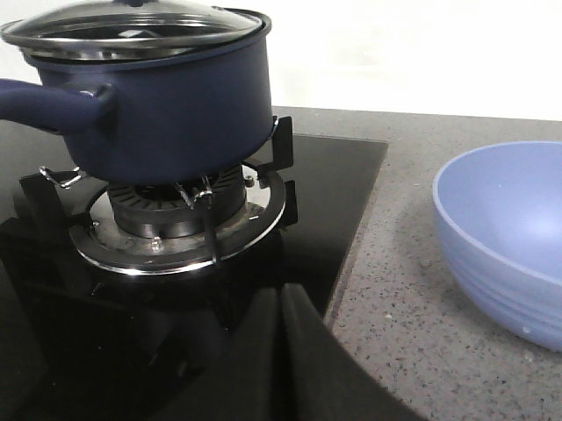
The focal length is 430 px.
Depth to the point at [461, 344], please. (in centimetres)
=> 24.5 cm
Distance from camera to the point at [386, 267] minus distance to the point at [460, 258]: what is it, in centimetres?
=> 8.7 cm
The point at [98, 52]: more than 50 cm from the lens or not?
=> No
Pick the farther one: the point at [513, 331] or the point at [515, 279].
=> The point at [513, 331]
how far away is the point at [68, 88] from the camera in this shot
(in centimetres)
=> 24.6 cm
